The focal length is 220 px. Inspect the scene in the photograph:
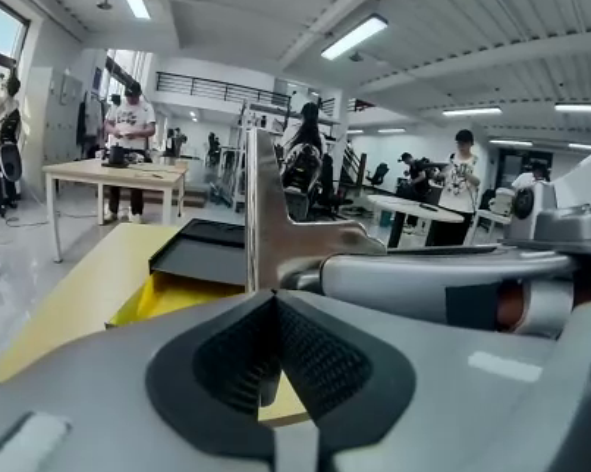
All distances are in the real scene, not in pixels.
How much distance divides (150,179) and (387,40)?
911.0 centimetres

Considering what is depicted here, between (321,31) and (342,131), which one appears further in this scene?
(342,131)

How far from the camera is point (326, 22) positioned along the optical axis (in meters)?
4.95

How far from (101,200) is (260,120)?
7.17m

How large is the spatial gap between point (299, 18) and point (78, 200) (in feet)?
34.39

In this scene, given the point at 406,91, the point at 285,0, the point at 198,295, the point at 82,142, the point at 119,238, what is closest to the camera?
the point at 198,295

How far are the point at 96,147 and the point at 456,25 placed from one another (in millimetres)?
16040

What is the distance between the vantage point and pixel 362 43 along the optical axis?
6443 millimetres

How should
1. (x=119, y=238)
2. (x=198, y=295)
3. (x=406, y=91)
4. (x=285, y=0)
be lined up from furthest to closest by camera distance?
(x=406, y=91)
(x=285, y=0)
(x=119, y=238)
(x=198, y=295)

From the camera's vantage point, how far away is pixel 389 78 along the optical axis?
911.2 centimetres

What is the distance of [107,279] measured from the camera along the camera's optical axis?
1029 millimetres

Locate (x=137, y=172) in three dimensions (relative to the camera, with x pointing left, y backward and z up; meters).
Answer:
(2.956, -3.407, 1.087)

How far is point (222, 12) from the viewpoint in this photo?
4893mm

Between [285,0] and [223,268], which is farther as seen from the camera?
[285,0]

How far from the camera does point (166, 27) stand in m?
5.22

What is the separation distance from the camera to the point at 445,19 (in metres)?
4.04

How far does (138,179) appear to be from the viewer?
3.03 metres

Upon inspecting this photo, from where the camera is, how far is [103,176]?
107.65 inches

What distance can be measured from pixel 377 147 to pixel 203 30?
1381.3 cm

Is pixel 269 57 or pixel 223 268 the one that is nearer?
pixel 223 268

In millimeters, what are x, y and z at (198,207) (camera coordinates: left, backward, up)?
(4076, -8759, 1114)

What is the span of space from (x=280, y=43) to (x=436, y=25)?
608.0 cm

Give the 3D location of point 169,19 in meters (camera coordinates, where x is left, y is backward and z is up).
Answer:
(4.242, -4.509, 7.153)
